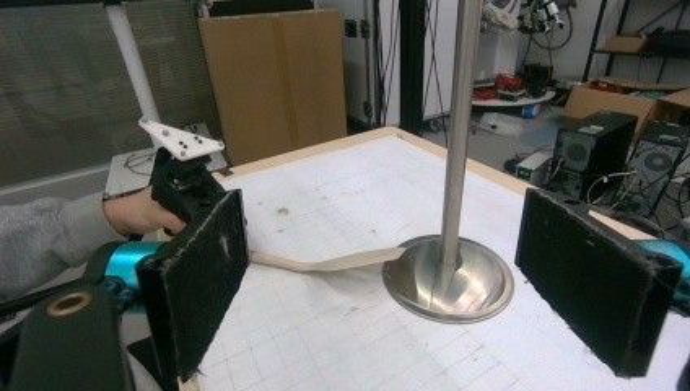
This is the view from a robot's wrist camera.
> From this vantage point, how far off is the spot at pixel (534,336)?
roughly 332 mm
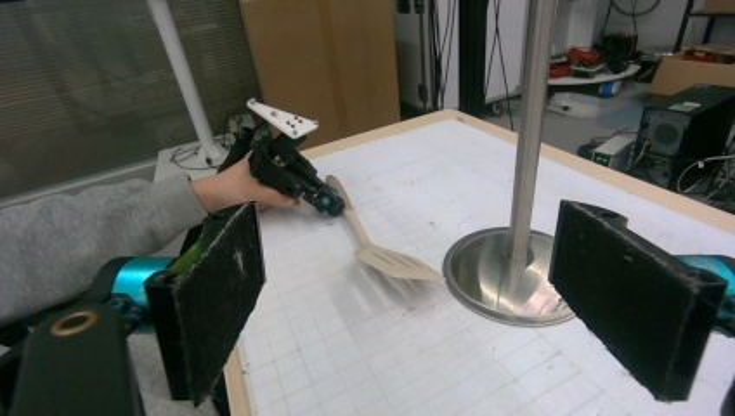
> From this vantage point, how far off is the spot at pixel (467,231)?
roughly 458 mm
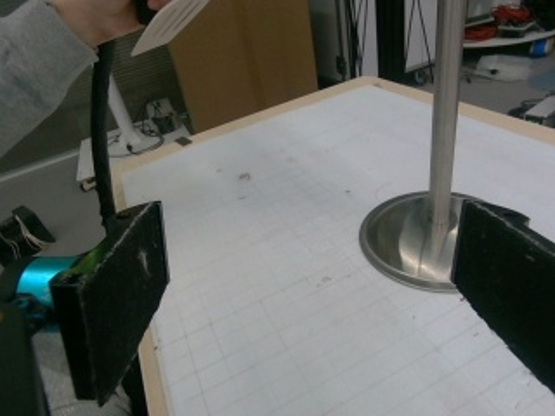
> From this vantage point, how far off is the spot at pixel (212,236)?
roughly 436 mm
